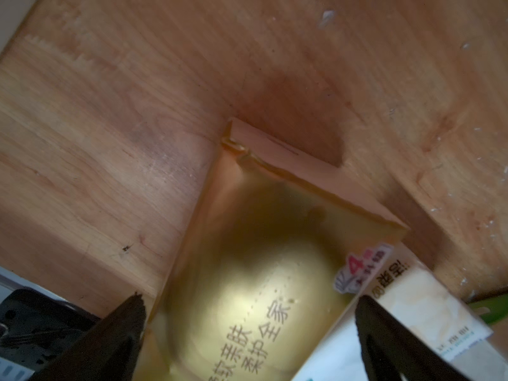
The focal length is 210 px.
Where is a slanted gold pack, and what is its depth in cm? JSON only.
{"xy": [289, 238], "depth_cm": 7.8}
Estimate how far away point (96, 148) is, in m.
0.13
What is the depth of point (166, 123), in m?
0.13
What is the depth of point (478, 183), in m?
0.16
